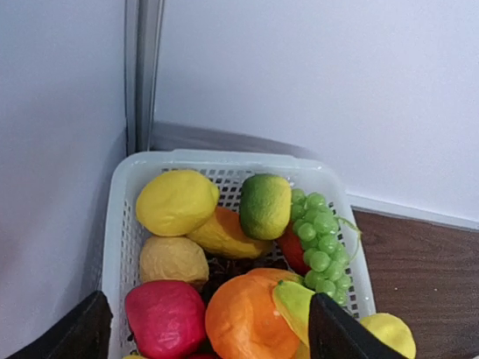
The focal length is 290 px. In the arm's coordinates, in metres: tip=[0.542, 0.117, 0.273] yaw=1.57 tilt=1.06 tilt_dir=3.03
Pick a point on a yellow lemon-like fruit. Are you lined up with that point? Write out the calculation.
Yellow lemon-like fruit: pixel (176, 203)
Spot straight below the gripper: (177, 327)
Offset right in the image ≈ -0.005 m
Offset up in the image ≈ 0.114 m
Image right, in the arm's axes = (cos(yaw), sin(yaw)) = (cos(1.57), sin(1.57)) = (0.001, 1.000)
Image up, in the arm's axes = (-sin(yaw), cos(yaw)) = (-1.000, 0.001)
Move = offset right * image right + offset up * image up = -0.005 * (0.001, 1.000) + 0.114 * (-1.000, 0.001) = (-0.114, -0.005) m
Goal = tip + move = (0.542, 0.117) + (-0.114, -0.005) = (0.428, 0.112) m
Distance to move = sqrt((-0.114)^2 + (-0.005)^2) = 0.114 m
Lined up (within 0.02 m)? 0.114 >= 0.02, so no
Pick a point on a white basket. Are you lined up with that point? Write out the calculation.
White basket: pixel (227, 168)
Spot straight below the gripper: (177, 327)
Offset right in the image ≈ 0.049 m
Offset up in the image ≈ 0.168 m
Image right, in the arm's axes = (cos(yaw), sin(yaw)) = (cos(1.57), sin(1.57)) = (0.001, 1.000)
Image up, in the arm's axes = (-sin(yaw), cos(yaw)) = (-1.000, 0.001)
Move = offset right * image right + offset up * image up = 0.049 * (0.001, 1.000) + 0.168 * (-1.000, 0.001) = (-0.168, 0.049) m
Goal = tip + move = (0.542, 0.117) + (-0.168, 0.049) = (0.374, 0.166) m
Distance to move = sqrt((-0.168)^2 + 0.049^2) = 0.175 m
Lined up (within 0.02 m)? 0.175 >= 0.02, so no
